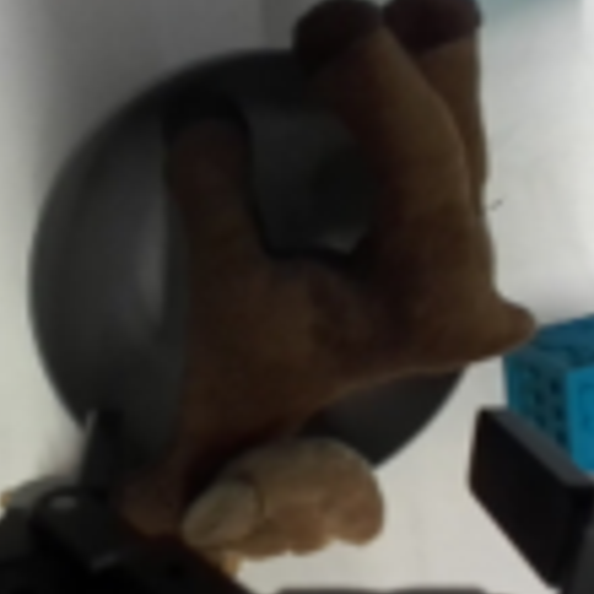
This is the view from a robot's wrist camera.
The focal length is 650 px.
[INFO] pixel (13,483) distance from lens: 31 cm
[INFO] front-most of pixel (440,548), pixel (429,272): pixel (429,272)
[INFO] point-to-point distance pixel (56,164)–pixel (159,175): 5 cm
